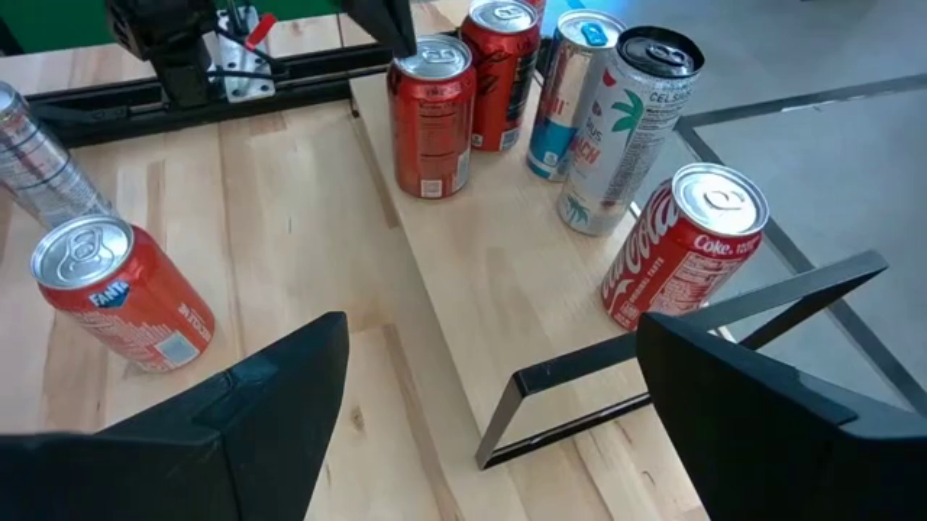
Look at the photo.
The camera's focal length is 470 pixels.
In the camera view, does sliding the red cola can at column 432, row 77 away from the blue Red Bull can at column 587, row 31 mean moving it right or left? left
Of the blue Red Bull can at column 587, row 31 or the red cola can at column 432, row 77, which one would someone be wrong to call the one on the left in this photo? the blue Red Bull can
